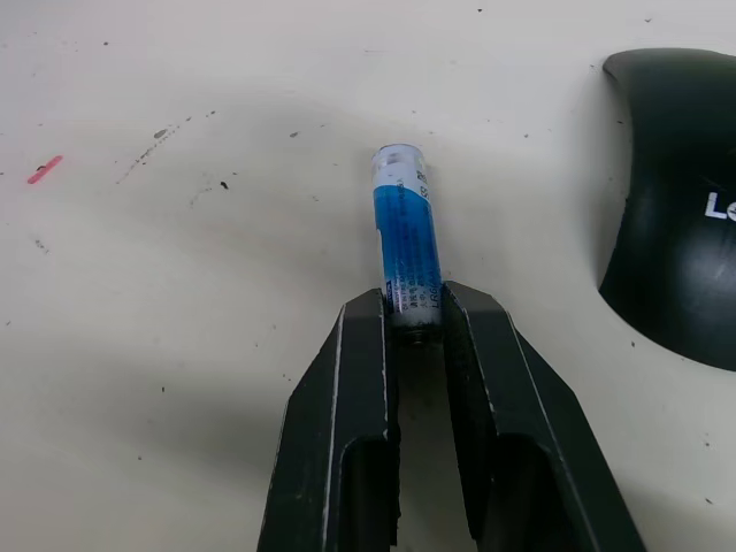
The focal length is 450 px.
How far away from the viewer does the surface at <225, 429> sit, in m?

0.091 metres

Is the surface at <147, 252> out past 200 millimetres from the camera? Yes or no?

No

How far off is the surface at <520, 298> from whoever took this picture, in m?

0.104 metres

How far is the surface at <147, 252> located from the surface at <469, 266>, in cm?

7.9 centimetres

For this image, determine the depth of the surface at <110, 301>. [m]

0.105 metres

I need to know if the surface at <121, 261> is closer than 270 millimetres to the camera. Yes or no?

Yes

